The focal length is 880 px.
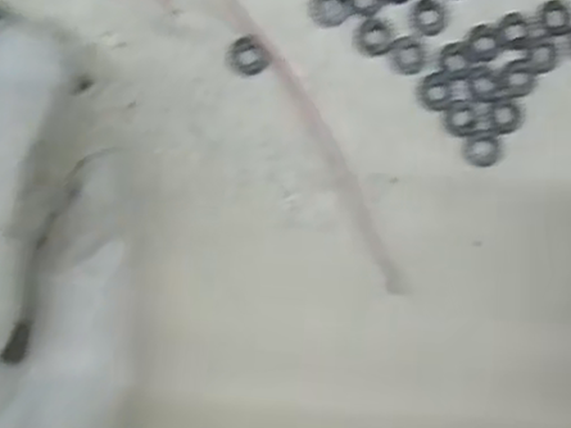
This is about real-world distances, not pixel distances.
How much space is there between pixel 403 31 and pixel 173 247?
88mm

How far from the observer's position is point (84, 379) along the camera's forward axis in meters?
0.202

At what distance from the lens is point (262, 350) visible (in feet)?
0.779

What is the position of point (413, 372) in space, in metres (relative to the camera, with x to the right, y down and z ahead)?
(0.035, 0.043, 0.244)

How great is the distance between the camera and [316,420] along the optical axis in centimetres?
23.8

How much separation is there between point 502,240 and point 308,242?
0.056 meters

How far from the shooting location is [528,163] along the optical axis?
0.252 m

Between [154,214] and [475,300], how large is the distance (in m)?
0.092

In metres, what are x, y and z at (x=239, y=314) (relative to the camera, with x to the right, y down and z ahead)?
(-0.012, 0.027, 0.237)

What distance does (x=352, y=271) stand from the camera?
0.796 feet

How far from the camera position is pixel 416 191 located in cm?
24.5

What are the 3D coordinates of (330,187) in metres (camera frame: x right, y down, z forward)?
(0.012, -0.007, 0.242)

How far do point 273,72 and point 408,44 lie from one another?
1.54 inches

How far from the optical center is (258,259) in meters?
0.239

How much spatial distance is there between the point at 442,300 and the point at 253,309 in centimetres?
5.3

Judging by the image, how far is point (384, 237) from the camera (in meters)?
0.244

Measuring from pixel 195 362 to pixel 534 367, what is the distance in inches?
3.77

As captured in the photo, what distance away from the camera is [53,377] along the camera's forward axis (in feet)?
0.646
